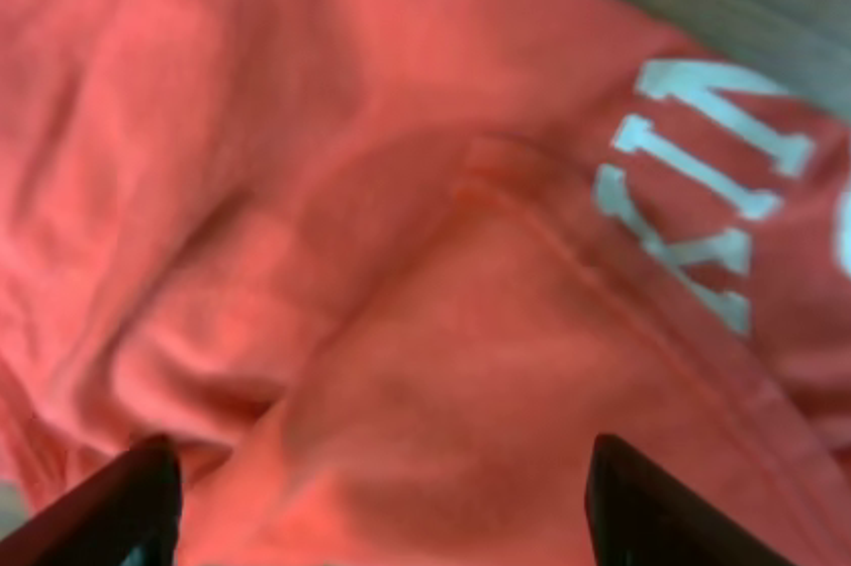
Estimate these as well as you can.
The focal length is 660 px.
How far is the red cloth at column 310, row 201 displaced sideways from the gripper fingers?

Best guess: 0.017 metres left.

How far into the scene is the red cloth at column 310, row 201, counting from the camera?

Depth: 0.150 metres.

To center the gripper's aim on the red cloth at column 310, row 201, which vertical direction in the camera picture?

Shift up.

